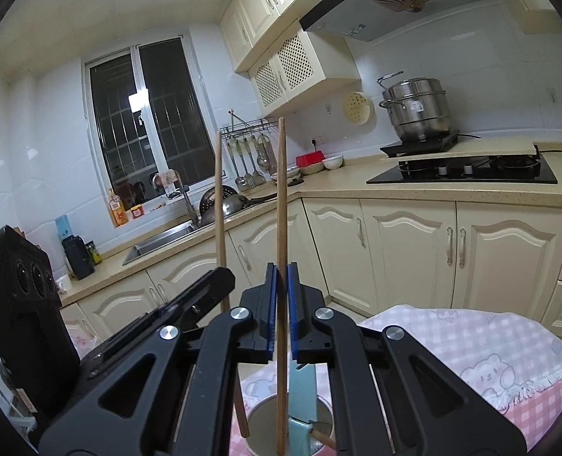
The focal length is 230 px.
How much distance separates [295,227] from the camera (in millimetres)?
1232

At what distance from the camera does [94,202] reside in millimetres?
1128

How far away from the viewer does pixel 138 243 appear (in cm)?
130.4

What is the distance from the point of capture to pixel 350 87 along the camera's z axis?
4.012ft

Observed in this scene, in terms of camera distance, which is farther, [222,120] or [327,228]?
[222,120]

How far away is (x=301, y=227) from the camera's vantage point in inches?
49.18

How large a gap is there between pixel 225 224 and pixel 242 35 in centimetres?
134.7

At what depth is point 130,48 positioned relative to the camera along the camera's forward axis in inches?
42.17

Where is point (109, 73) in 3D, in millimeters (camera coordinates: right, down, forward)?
(-1344, -1159, 1066)

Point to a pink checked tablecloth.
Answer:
[484, 354]

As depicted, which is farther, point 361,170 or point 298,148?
point 298,148

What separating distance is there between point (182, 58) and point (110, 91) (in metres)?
0.64

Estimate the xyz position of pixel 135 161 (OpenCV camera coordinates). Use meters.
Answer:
(-1.036, -0.454, 1.331)

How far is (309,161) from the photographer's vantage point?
1.66m

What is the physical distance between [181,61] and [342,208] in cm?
167.1

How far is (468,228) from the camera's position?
1.688ft

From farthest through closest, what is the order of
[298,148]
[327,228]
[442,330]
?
1. [298,148]
2. [327,228]
3. [442,330]

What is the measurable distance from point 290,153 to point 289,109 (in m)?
0.37
